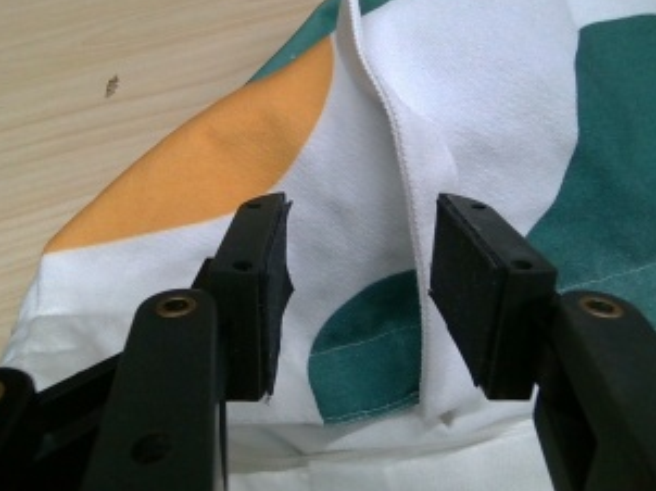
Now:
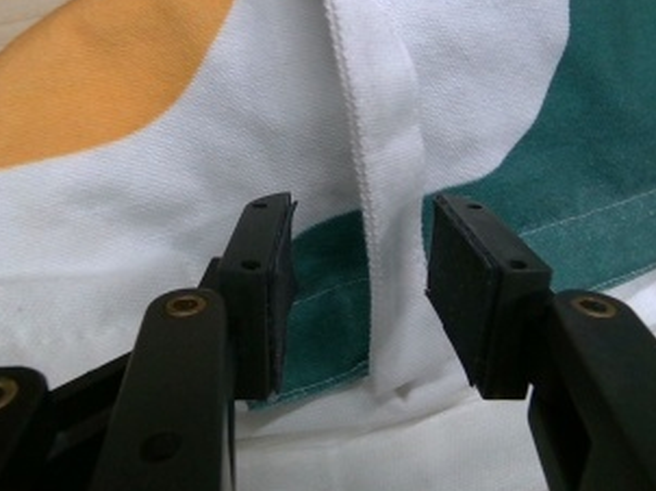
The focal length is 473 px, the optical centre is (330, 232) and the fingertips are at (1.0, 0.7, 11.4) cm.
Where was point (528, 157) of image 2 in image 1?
[550, 230]
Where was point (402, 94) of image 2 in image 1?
[446, 184]
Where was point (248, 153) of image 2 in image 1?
[328, 224]
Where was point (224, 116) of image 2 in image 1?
[310, 197]
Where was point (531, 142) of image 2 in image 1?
[551, 218]
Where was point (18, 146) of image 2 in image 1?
[162, 217]
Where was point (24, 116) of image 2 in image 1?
[168, 195]
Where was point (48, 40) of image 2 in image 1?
[187, 141]
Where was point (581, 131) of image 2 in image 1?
[594, 209]
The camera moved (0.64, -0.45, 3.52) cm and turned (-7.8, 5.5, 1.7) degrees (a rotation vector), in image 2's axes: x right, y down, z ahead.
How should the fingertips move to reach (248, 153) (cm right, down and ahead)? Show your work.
In image 1: (328, 224)
Lens distortion: small
Corrected for the turn = (328, 224) rotated by (7.8, -5.5, -1.7) degrees = (281, 160)
Shift in x = 281 - 248 = 33 px
Pixels from centre = 281 - 330 = -49 px
Depth = (focal length × move right - pixels from centre × move ahead) / shift = (473 × 0.64 - (-49) × 3.52) / 33 = (302.72 - (-172.48)) / 33 = 475.2 / 33 = 14.4 cm
Right of the camera = (x - centre x) × depth / focal length = (248 - 330) × 14.4 / 473 = -2.5 cm
Down from the camera = (y - centre y) × depth / focal length = (153 - 232) × 14.4 / 473 = -2.4 cm
From the fingertips = (right, down, depth) - fingertips = (-2.5, -2.4, 14.4) - (1.0, 0.7, 11.4) = (-3.5, -3.1, 3.0) cm
Is that point where the fingertips would close? no
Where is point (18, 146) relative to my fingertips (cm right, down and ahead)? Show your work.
In image 1: (162, 217)
Lens distortion: small
Corrected for the turn = (162, 217) rotated by (7.8, -5.5, -1.7) degrees = (105, 156)
Shift in x = 105 - 18 = 87 px
Pixels from centre = 105 - 330 = -225 px
Depth = (focal length × move right - pixels from centre × move ahead) / shift = (473 × 0.64 - (-225) × 3.52) / 87 = (302.72 - (-792)) / 87 = 1094.72 / 87 = 12.6 cm
Right of the camera = (x - centre x) × depth / focal length = (18 - 330) × 12.6 / 473 = -8.3 cm
Down from the camera = (y - centre y) × depth / focal length = (146 - 232) × 12.6 / 473 = -2.3 cm
From the fingertips = (right, down, depth) - fingertips = (-8.3, -2.3, 12.6) - (1.0, 0.7, 11.4) = (-9.3, -3.0, 1.2) cm
Is that point where the fingertips would close? no
